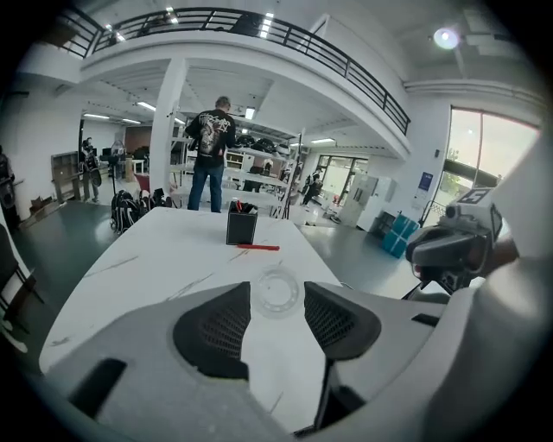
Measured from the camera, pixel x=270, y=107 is 2.89 m away.
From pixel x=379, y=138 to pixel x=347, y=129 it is 0.98 m.
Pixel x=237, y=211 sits 0.43 m from the camera.
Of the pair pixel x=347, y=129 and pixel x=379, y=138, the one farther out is pixel x=347, y=129.
